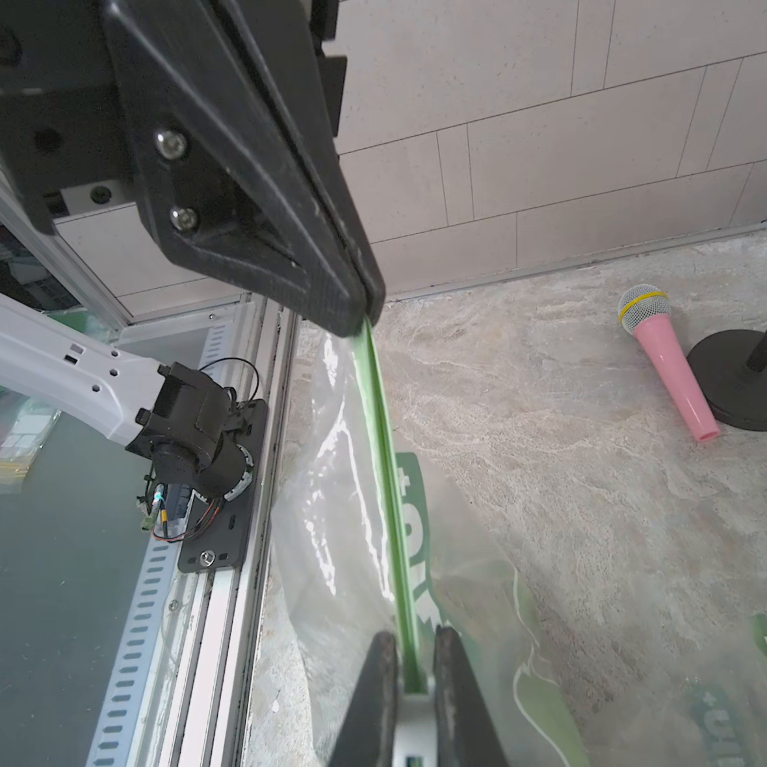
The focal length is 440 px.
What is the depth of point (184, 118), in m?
0.105
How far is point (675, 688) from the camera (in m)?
0.334
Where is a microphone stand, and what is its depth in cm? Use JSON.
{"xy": [753, 372], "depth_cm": 44.3}
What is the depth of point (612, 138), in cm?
55.0
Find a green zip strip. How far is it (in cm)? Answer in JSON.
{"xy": [407, 665], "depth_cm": 7.9}
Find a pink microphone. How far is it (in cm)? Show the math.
Location: (645, 302)
Edge pixels: (634, 286), (693, 434)
Apparent span = √((693 - 634)² + (434 - 286)²) = 159 px
Real span ≈ 16.6 cm
Distance from the camera = focal length · real span / apparent span = 440 · 16.6 / 159 = 45.9 cm
